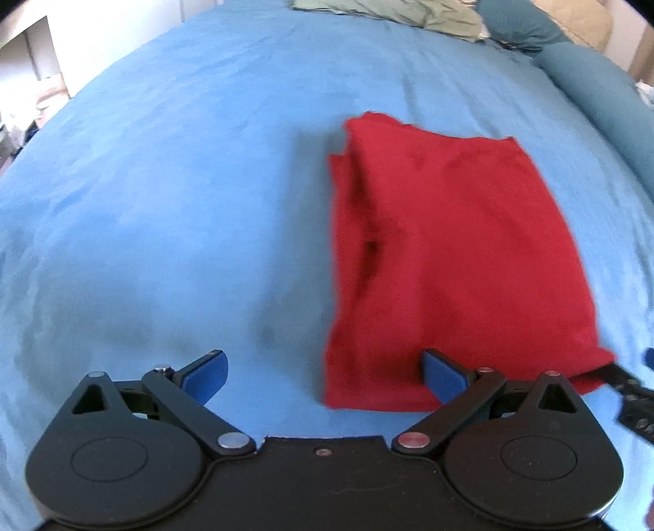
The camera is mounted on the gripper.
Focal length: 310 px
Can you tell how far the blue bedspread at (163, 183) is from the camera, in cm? Around 23.0cm.
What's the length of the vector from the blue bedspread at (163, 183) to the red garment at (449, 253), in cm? Around 23.5cm.
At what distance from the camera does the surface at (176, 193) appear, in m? Around 0.226m.
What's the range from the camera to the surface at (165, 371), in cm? Around 9.7cm.
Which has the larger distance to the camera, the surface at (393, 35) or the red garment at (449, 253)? The surface at (393, 35).
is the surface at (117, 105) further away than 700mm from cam No.
